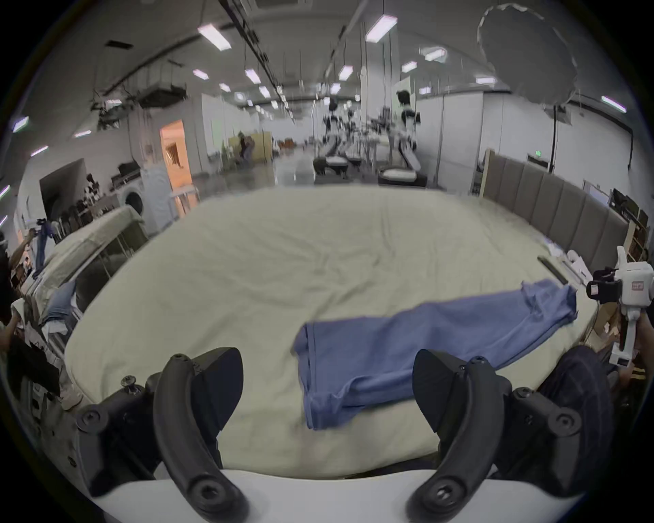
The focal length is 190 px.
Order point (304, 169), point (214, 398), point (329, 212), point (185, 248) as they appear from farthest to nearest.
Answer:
point (304, 169) → point (329, 212) → point (185, 248) → point (214, 398)

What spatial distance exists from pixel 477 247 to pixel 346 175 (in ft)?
11.40

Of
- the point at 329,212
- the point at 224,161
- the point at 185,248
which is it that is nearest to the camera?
the point at 185,248

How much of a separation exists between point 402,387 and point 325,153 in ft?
13.77

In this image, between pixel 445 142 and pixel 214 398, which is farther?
pixel 445 142

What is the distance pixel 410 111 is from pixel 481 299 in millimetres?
2695

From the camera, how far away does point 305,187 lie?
1042mm

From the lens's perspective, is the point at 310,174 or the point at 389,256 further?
the point at 310,174

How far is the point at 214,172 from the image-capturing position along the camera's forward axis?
18.937 ft

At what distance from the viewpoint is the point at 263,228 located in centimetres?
60.8

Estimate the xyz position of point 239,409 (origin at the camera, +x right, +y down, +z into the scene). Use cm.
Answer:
(-11.0, 18.5, 18.2)

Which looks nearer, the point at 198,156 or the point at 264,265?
the point at 264,265

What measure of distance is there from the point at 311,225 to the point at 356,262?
24.0 centimetres

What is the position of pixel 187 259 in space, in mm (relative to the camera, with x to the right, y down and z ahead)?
(-407, -8, 471)

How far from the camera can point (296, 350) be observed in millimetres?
259

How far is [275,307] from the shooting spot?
0.33m

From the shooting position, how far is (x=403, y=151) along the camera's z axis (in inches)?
92.53

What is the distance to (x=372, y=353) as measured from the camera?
245 mm

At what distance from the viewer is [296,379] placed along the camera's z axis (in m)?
0.22

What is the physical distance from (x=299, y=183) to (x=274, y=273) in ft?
11.45

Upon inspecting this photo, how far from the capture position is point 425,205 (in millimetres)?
813

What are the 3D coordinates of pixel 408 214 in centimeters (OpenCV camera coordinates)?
(32.1, -18.9, 70.4)

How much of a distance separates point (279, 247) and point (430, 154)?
4.07 metres
